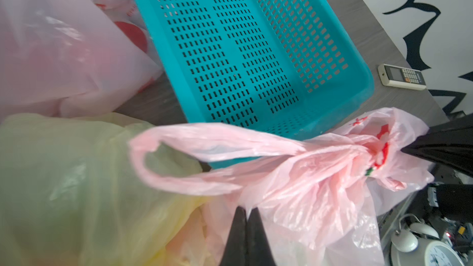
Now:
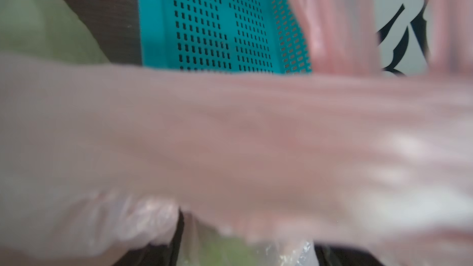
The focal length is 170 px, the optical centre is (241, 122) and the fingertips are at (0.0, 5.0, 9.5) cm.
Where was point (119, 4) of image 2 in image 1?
[152, 89]
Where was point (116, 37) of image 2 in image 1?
[160, 114]
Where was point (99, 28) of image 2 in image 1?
[148, 115]
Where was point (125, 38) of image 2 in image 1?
[167, 111]
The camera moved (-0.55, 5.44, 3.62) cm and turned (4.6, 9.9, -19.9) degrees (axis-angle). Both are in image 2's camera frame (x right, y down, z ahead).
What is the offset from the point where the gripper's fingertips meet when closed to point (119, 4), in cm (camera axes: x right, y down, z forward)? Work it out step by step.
In image 1: (152, 89)
Lens distortion: small, but non-square pixels can throw off triangulation
Depth ≈ 19.9 cm
Right of the camera ≈ -14.4 cm
Down from the camera ≈ -12.9 cm
From the fingertips = (right, down, depth) − fingertips = (-14.4, -12.9, 19.9) − (0.0, 5.0, 9.5) = (-14.4, -17.9, 10.4) cm
If I closed now, would that point be between the fingertips? no
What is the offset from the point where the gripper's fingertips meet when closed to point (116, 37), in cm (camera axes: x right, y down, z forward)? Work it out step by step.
In image 1: (160, 114)
Lens distortion: small
Without the rotation = (160, 114) rotated by (-4.6, -9.9, 19.9) degrees = (128, 92)
Parallax in y = 92 − 37 = 55 px
Pixels from centre = 92 − 122 = -30 px
Depth = (focal length × move down − pixels from centre × move ahead) ÷ parallax = (170 × 5.44 − (-30) × 3.62) ÷ 55 = (924.8 − (-108.6)) ÷ 55 = 1033.4 ÷ 55 = 18.8 cm
Right of the camera ≈ -14.0 cm
Down from the camera ≈ -8.8 cm
From the fingertips = (right, down, depth) − fingertips = (-14.0, -8.8, 18.8) − (0.0, 5.0, 9.5) = (-14.0, -13.8, 9.3) cm
If I closed now, would that point be between the fingertips? no
